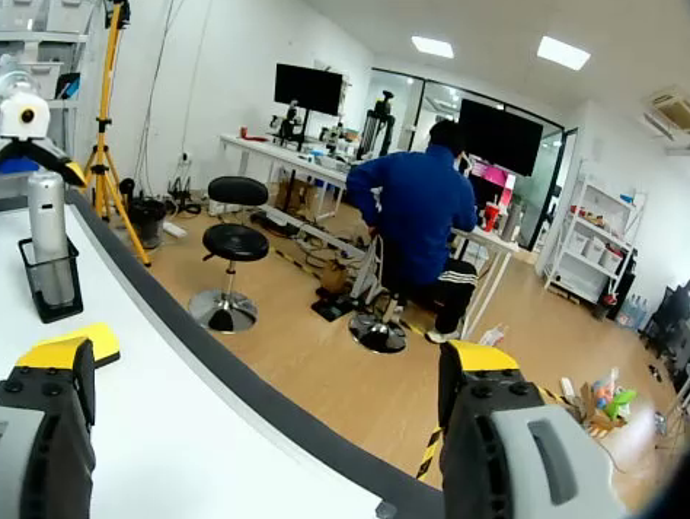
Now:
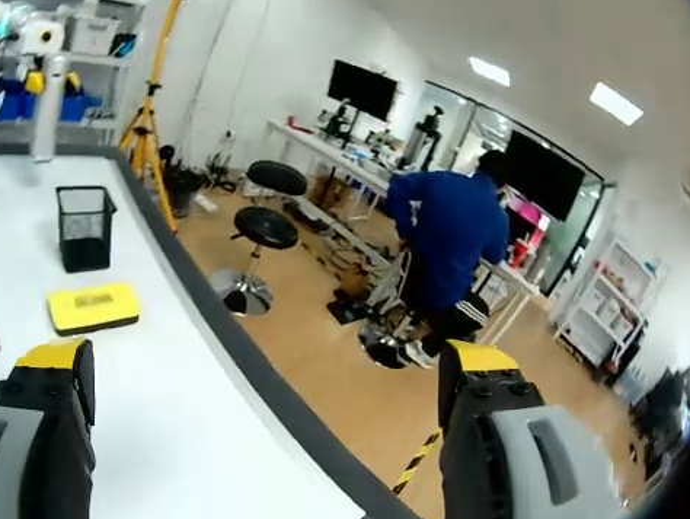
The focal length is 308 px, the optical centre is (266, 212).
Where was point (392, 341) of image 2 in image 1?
[383, 328]
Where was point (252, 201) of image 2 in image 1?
[219, 219]
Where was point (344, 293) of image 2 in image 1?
[326, 291]
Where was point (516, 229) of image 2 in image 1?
[482, 194]
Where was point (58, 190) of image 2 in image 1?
[21, 243]
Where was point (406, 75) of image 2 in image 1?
[351, 66]
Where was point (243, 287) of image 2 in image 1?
[226, 305]
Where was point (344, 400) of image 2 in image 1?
[348, 395]
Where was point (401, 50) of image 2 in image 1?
[342, 43]
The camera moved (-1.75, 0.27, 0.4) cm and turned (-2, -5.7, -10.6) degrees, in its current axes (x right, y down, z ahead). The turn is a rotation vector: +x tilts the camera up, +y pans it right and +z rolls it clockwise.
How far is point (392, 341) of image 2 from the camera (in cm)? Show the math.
In image 1: (383, 328)
Lens distortion: too large to triangulate
Depth: about 156.5 cm
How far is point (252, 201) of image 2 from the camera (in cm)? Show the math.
In image 1: (219, 219)
Lens distortion: small
Corrected for the turn = (219, 219) rotated by (2, 5.7, 10.6) degrees = (250, 202)
Disparity in x = 250 - 252 = -2 px, too small to triangulate
Depth: about 282.6 cm
